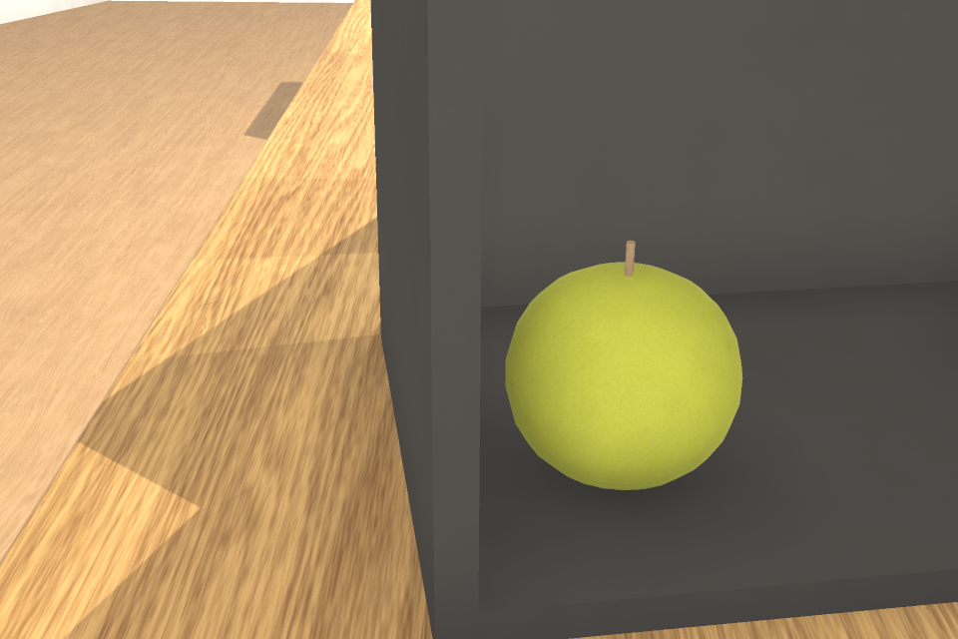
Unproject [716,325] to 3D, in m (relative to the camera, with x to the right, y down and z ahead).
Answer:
(0.067, 0.002, 0.335)

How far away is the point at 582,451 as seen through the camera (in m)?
0.331

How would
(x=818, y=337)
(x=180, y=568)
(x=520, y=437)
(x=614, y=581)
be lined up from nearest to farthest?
(x=614, y=581) → (x=180, y=568) → (x=520, y=437) → (x=818, y=337)

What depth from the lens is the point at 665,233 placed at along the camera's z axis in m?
0.478

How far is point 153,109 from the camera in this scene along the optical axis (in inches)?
129.51

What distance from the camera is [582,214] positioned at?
1.541 feet

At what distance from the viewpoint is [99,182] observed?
2.697 metres

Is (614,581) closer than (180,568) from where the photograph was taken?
Yes

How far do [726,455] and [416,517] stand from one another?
0.103 m

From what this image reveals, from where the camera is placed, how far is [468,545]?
294mm

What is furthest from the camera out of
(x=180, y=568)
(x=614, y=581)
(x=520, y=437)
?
(x=520, y=437)

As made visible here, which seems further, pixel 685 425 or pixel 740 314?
pixel 740 314

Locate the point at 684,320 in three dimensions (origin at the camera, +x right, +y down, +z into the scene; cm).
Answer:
(5.7, 0.0, 32.8)

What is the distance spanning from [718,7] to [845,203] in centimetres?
10.1

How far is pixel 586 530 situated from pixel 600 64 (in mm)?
191

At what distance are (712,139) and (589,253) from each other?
0.066m

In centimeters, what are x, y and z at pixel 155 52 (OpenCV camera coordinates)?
(-109.0, -89.8, 396.7)

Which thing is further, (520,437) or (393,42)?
(520,437)

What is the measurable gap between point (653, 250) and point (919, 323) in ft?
0.357

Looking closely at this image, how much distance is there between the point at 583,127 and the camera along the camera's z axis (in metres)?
0.455

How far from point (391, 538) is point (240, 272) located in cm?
22.4

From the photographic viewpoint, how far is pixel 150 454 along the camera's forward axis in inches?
15.56

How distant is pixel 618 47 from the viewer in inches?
17.47
